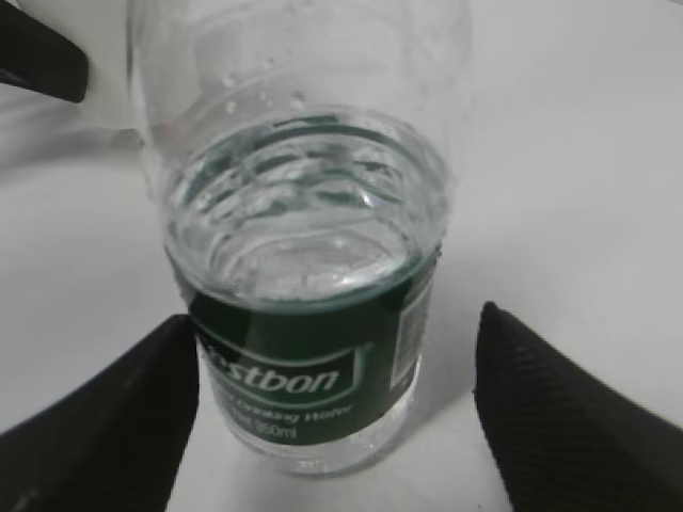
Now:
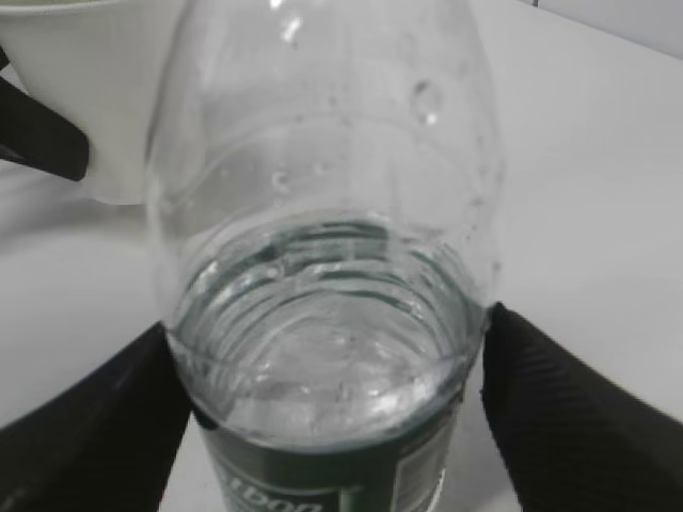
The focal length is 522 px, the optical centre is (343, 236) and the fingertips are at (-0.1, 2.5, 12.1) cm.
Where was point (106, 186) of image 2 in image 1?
[105, 109]
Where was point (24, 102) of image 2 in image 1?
[21, 20]
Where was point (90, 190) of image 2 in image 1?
[88, 118]
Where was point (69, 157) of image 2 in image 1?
[69, 79]
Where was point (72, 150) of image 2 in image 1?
[71, 72]
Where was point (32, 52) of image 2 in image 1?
out of view
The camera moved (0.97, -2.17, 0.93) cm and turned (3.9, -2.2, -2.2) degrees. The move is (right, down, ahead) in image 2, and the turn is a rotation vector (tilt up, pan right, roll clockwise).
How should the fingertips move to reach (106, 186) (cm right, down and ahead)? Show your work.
In image 1: (105, 109)
Lens distortion: small
Corrected for the turn = (105, 109) rotated by (-3.9, 2.2, 2.2) degrees = (136, 139)
Shift in y = 139 - 186 = -47 px
Pixels from centre = 139 - 236 = -97 px
Depth = (focal length * move down - pixels from centre * move ahead) / shift = (522 * (-2.17) - (-97) * 0.93) / (-47) = (-1132.74 - (-90.21)) / (-47) = -1042.53 / (-47) = 22.2 cm
Right of the camera = (x - centre x) * depth / focal length = (106 - 343) * 22.2 / 522 = -10.1 cm
Down from the camera = (y - centre y) * depth / focal length = (186 - 236) * 22.2 / 522 = -2.1 cm
Offset = (right, down, depth) - fingertips = (-10.1, -2.1, 22.2) - (-0.1, 2.5, 12.1) = (-10.0, -4.6, 10.1) cm
Between the fingers? no
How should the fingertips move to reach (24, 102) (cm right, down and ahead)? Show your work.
In image 1: (21, 20)
Lens distortion: small
Corrected for the turn = (21, 20) rotated by (-3.9, 2.2, 2.2) degrees = (63, 54)
Shift in y = 54 - 102 = -48 px
Pixels from centre = 54 - 236 = -182 px
Depth = (focal length * move down - pixels from centre * move ahead) / shift = (522 * (-2.17) - (-182) * 0.93) / (-48) = (-1132.74 - (-169.26)) / (-48) = -963.48 / (-48) = 20.1 cm
Right of the camera = (x - centre x) * depth / focal length = (24 - 343) * 20.1 / 522 = -12.3 cm
Down from the camera = (y - centre y) * depth / focal length = (102 - 236) * 20.1 / 522 = -5.2 cm
Offset = (right, down, depth) - fingertips = (-12.3, -5.2, 20.1) - (-0.1, 2.5, 12.1) = (-12.2, -7.7, 8.0) cm
Between the fingers? no
